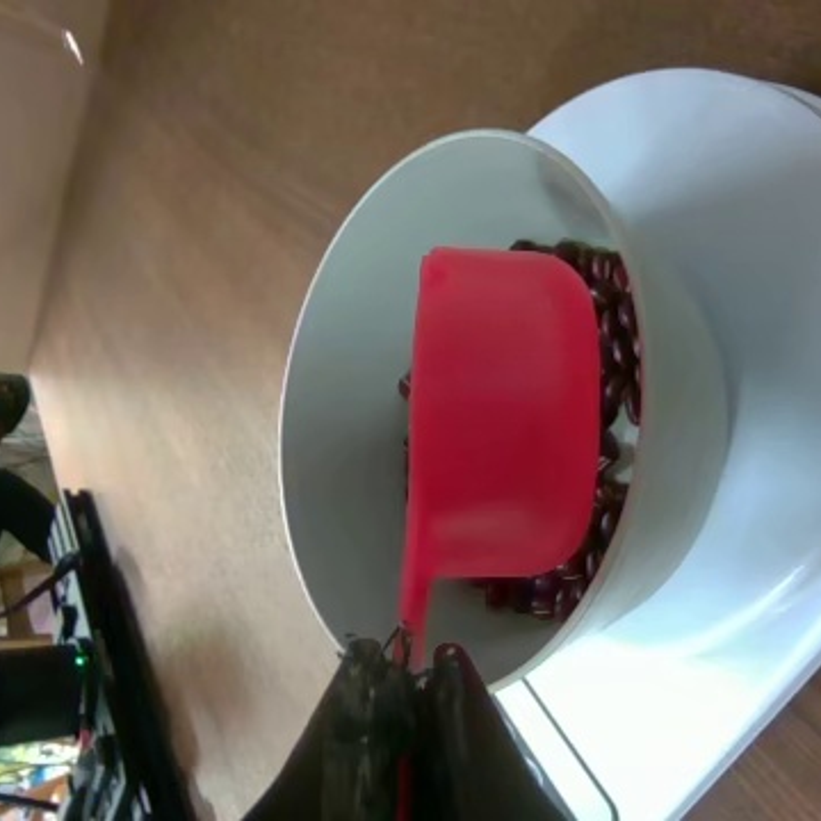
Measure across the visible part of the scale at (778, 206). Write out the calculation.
Actual size ≈ 15.0 cm
Opposite edges: (727, 766), (765, 83)
Apparent size = √((765 − 727)² + (766 − 83)²) = 684 px
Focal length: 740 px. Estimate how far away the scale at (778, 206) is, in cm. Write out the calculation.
Depth = focal length × actual size ÷ apparent size = 740 × 15.0 ÷ 684 = 16.2 cm
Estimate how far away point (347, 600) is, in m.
0.18
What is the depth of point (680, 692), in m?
0.17
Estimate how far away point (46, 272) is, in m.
0.89
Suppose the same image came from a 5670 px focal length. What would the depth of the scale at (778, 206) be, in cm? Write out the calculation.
Depth = focal length × actual size ÷ apparent size = 5670 × 15.0 ÷ 684 = 124.3 cm
